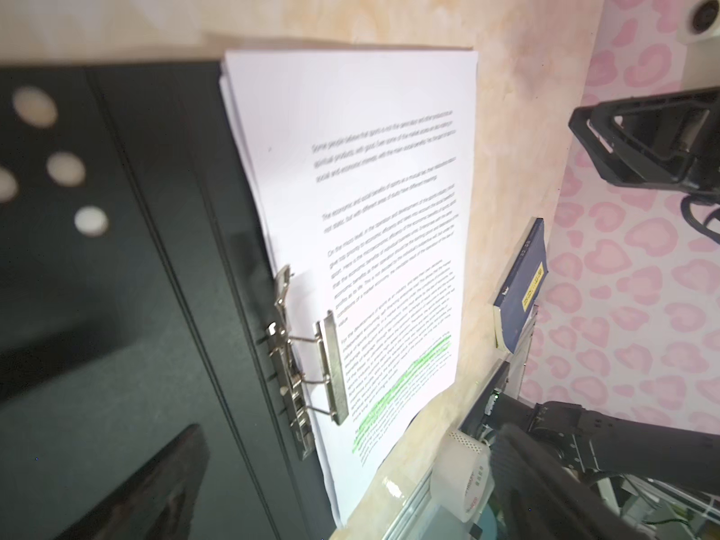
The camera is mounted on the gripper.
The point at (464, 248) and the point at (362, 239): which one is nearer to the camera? Looking at the point at (464, 248) and the point at (362, 239), what sits nearer the lens is the point at (362, 239).
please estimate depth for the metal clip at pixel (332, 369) The metal clip at pixel (332, 369) has a depth from the camera of 17cm.
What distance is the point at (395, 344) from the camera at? The depth of the point at (395, 344) is 25cm.
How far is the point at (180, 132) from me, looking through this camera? The point at (180, 132) appears at a camera distance of 10cm.
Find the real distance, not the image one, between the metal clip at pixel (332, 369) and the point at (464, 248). The vector from the metal clip at pixel (332, 369) to the point at (464, 248) has a length of 19cm.
